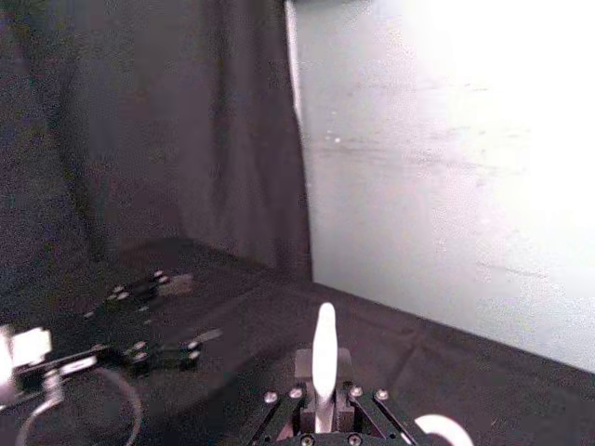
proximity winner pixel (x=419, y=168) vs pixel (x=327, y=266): pixel (x=419, y=168)
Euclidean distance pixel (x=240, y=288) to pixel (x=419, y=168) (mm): 428
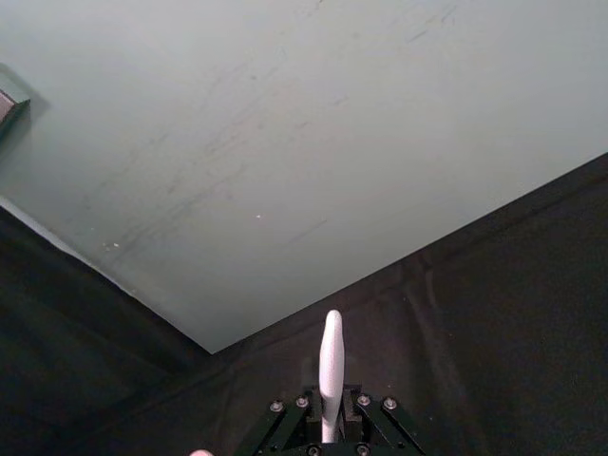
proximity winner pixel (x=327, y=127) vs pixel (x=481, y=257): pixel (x=481, y=257)
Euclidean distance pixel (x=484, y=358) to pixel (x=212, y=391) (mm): 355
